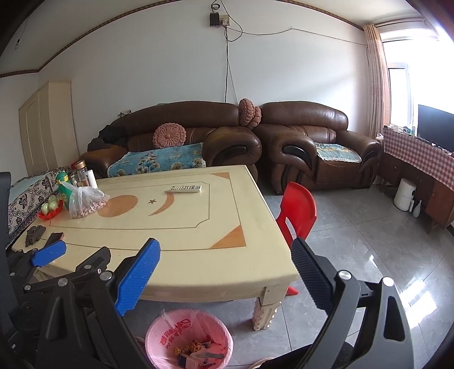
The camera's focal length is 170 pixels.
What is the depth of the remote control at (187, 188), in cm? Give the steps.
Real size ≈ 14.3 cm
Edge pixels: (170, 188), (201, 188)
Size in the image = 201 − 170 = 31 px
Depth = focal length × real size ÷ size in the image = 170 × 14.3 ÷ 31 = 78.4 cm
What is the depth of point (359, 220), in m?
1.17
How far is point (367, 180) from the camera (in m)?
1.58
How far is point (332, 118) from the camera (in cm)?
186.7
